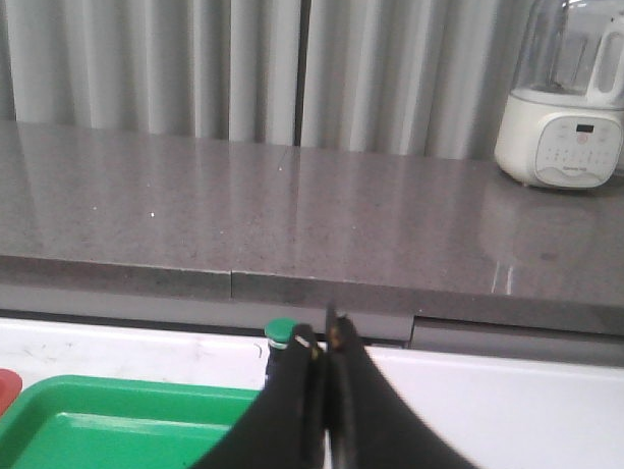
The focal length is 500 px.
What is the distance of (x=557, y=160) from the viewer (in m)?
0.917

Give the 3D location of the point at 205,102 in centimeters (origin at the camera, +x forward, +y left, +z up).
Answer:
(114.8, 24.5, 30.3)

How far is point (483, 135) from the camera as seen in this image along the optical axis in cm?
114.8

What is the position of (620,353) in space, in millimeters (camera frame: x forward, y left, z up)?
(626, -381, -146)

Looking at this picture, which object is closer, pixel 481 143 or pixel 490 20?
pixel 490 20

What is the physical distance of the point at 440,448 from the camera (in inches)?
2.67

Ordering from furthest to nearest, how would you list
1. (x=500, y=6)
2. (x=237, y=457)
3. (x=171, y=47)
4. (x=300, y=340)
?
(x=171, y=47) → (x=500, y=6) → (x=300, y=340) → (x=237, y=457)

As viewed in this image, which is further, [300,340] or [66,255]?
[66,255]

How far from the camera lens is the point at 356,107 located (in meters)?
1.133

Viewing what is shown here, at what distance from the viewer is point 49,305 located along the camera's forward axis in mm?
641

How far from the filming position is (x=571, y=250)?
2.374 ft

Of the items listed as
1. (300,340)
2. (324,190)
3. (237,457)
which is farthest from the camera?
(324,190)

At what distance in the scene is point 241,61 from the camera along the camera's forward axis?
1114 mm

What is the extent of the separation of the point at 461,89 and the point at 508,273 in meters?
0.598

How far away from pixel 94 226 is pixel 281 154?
1.582 ft

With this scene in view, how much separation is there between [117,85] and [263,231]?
2.256ft

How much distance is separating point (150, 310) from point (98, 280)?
0.072 metres

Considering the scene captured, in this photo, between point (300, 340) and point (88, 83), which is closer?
point (300, 340)

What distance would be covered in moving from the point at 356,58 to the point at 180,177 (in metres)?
0.482

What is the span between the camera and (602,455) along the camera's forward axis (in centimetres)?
50.2

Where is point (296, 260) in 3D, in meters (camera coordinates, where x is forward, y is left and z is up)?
(0.633, 0.019, -0.033)

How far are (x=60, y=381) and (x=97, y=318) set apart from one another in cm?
15.3

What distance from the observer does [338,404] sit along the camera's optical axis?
0.086m
